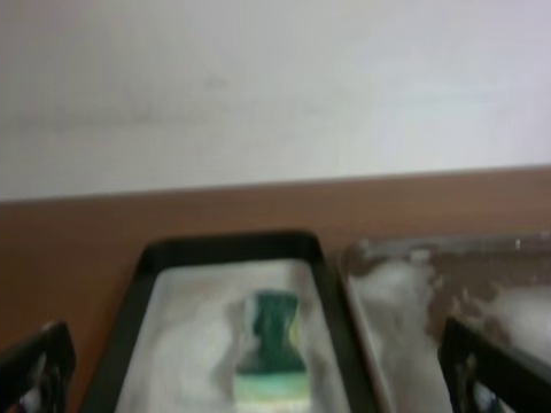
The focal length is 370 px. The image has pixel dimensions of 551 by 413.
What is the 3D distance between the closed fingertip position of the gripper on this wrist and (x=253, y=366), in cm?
19.4

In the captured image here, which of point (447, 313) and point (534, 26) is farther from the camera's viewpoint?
point (534, 26)

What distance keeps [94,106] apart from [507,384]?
0.62 meters

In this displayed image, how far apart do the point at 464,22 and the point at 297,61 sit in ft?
0.80

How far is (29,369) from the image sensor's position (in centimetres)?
7.5

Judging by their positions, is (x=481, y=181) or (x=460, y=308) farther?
(x=481, y=181)

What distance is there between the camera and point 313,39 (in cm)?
54.6

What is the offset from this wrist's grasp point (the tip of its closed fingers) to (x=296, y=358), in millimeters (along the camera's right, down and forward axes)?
(21, 79, 183)

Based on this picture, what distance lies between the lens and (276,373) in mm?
262

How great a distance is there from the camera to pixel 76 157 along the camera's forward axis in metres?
0.60

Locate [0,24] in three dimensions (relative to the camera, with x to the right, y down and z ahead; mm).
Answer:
(-393, -260, 511)

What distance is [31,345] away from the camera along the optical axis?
0.254ft

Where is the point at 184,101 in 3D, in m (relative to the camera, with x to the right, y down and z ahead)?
(-0.142, -0.163, 0.574)

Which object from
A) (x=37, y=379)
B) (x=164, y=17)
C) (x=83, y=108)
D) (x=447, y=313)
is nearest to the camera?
(x=37, y=379)

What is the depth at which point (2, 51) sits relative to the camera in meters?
0.53

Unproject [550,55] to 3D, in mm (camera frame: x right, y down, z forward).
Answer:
(411, -226, 572)

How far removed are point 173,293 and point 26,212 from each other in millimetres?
364

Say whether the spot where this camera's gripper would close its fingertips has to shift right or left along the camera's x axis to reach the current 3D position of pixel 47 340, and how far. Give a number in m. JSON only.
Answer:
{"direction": "left", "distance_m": 0.047}

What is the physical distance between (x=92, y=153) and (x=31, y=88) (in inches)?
5.01

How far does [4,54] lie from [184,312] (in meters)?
0.48

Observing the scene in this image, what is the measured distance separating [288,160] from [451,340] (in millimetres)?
545

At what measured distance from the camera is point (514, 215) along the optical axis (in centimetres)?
51.1

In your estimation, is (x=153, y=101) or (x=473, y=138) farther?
(x=473, y=138)

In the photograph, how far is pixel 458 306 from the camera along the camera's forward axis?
14.07 inches

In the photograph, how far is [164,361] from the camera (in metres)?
0.31

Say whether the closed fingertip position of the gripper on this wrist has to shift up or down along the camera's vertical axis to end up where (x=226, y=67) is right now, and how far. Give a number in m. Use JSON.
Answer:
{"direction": "up", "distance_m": 0.243}

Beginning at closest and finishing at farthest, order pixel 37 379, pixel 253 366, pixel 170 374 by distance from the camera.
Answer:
pixel 37 379, pixel 253 366, pixel 170 374
